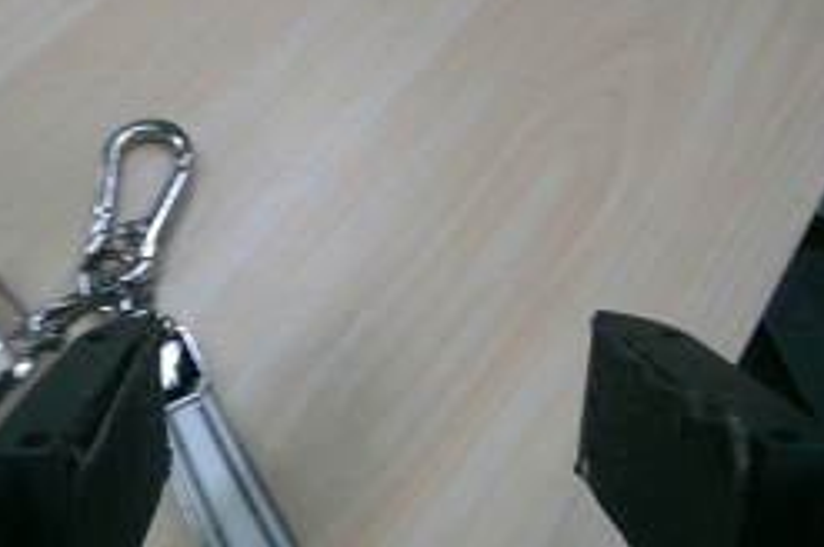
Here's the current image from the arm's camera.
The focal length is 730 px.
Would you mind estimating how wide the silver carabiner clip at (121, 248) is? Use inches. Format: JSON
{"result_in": 0.7}
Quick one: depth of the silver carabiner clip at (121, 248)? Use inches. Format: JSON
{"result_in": 6.6}
